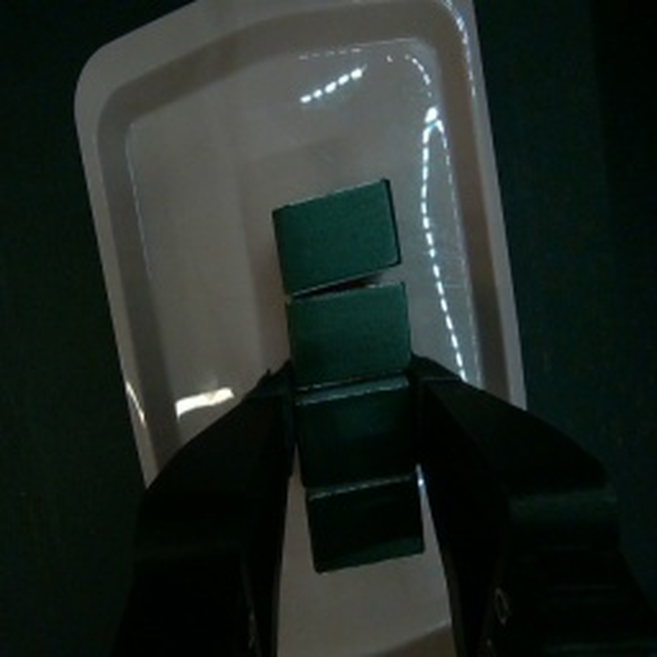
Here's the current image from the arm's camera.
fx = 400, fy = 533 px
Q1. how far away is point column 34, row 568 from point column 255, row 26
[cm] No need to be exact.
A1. 20 centimetres

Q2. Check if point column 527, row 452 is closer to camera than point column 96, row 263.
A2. Yep

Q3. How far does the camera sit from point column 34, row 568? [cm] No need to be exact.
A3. 18 centimetres

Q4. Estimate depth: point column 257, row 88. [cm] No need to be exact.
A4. 16 centimetres

